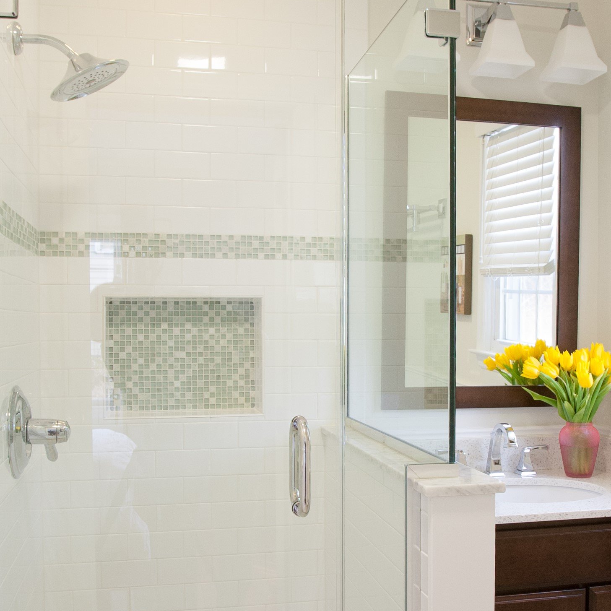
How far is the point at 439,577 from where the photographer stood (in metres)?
1.52

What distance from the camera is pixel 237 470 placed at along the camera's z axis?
5.98ft

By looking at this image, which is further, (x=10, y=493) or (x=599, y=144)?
(x=599, y=144)

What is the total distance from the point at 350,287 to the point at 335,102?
0.43 meters

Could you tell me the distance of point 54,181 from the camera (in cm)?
174

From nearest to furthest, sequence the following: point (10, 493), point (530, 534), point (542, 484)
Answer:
point (10, 493), point (530, 534), point (542, 484)

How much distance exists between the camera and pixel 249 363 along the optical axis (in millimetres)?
1808

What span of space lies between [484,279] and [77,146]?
140cm

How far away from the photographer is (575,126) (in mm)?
2710

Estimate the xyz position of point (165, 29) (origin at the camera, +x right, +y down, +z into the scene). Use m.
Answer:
(-0.29, -0.57, 1.78)

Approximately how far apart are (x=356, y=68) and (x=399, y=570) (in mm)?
1107

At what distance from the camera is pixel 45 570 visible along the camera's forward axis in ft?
5.74

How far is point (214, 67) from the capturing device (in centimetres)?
181

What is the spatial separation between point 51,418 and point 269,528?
0.54 metres

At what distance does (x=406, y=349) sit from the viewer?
1711 mm

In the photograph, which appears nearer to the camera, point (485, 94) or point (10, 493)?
point (10, 493)

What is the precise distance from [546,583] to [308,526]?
0.66 meters

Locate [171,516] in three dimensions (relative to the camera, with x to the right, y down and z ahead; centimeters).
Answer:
(-30, 47, 178)

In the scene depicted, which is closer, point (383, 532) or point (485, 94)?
point (383, 532)

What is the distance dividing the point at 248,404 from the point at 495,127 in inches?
54.8

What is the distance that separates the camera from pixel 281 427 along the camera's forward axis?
1824 millimetres

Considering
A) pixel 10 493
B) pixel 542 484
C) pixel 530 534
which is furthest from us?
pixel 542 484

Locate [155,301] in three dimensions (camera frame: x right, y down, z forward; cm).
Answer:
(-32, -1, 176)
